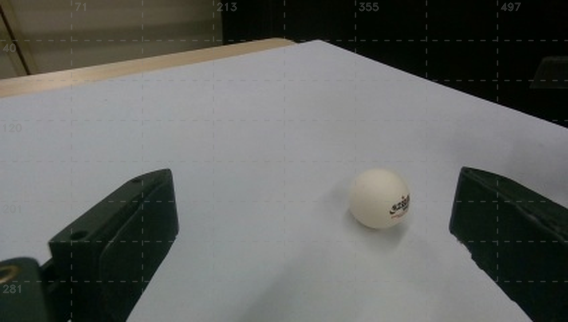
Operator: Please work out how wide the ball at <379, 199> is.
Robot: roughly 37 mm
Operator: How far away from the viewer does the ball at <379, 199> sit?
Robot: roughly 178 mm
